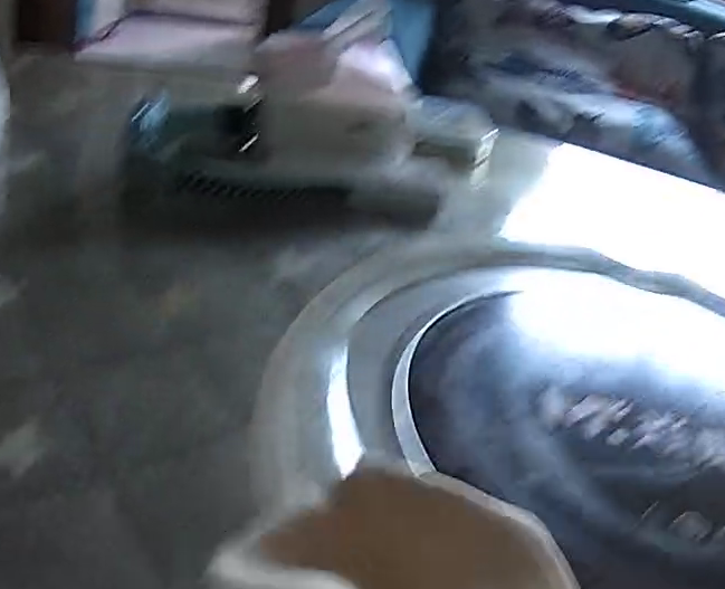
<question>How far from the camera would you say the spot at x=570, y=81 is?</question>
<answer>approx. 68.4 inches</answer>
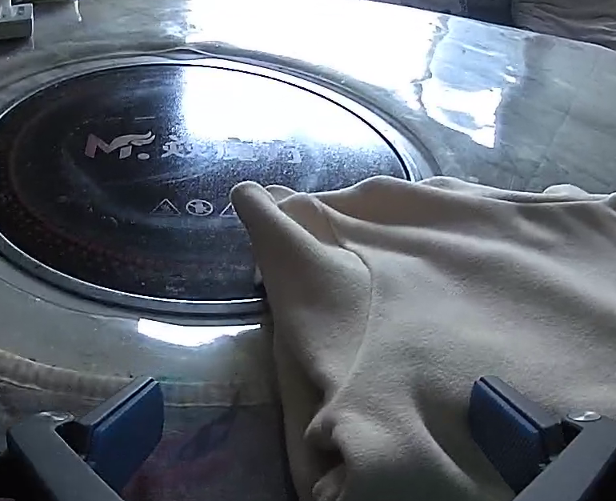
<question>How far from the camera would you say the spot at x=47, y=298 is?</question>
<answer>approx. 7.7 inches</answer>
